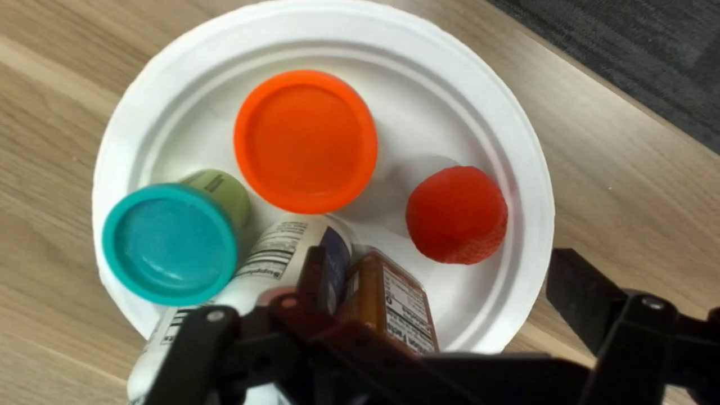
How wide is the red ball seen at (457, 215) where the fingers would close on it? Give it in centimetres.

Probably around 4.4 centimetres.

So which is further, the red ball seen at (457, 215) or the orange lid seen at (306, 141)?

The red ball sits farther back.

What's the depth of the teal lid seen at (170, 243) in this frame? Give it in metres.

0.161 metres or so.

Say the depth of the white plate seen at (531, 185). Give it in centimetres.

Depth: 18.6 centimetres.

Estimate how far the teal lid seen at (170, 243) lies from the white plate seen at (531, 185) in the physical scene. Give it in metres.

Estimated: 0.154 metres.

